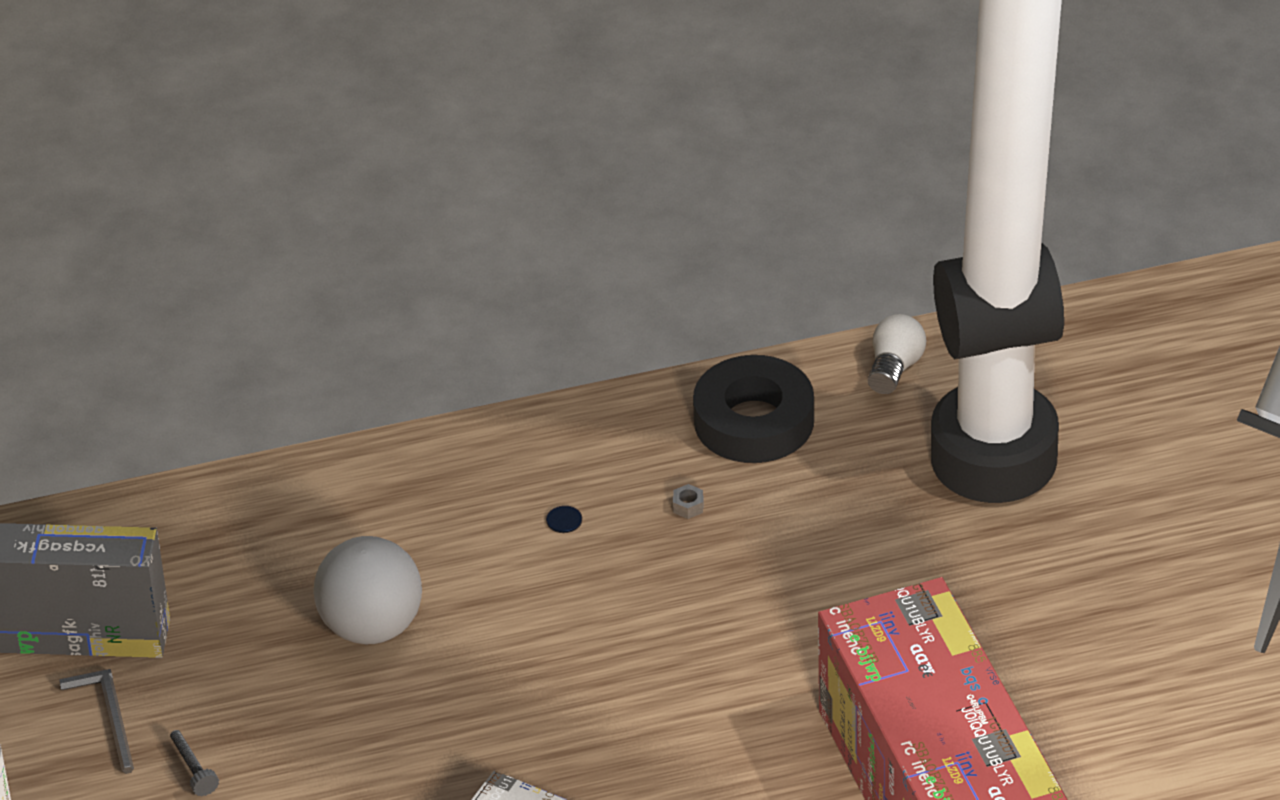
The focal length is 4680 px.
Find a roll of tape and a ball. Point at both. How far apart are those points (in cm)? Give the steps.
Roll of tape: pixel (753, 431), depth ~ 254.6 cm
Ball: pixel (367, 590), depth ~ 242.7 cm
Gap in the image plane ~ 21.9 cm
Depth gap = 254.6 - 242.7 = 11.9 cm
Total distance = sqrt(gap in the image plane**2 + depth gap**2) = sqrt(21.9**2 + 11.9**2) = 24.9 cm
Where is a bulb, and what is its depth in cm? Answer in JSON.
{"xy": [895, 351], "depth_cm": 258.1}
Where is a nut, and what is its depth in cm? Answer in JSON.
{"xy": [685, 496], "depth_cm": 253.4}
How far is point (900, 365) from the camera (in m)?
2.58
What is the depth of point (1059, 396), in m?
2.58
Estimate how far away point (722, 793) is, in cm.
238.3
